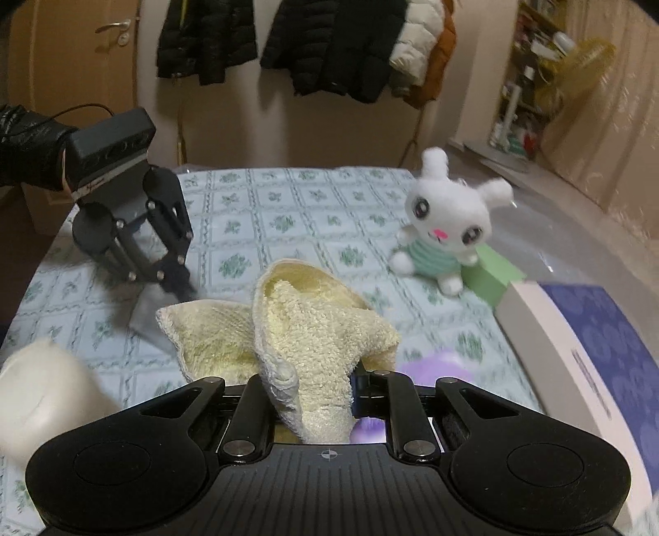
Q: How far does the camera sit from the yellow towel at (313, 330)? In millimeters, please. Tell me briefly.
A: 97 mm, roughly.
Q: Find the depth of the point at (410, 123). In millimeters, please. Tell me briefly.
A: Estimated at 1411 mm.
Q: From this vantage point, how far off is the point at (226, 79)? In millimeters, please. Tell me briefly.
A: Estimated at 1156 mm.
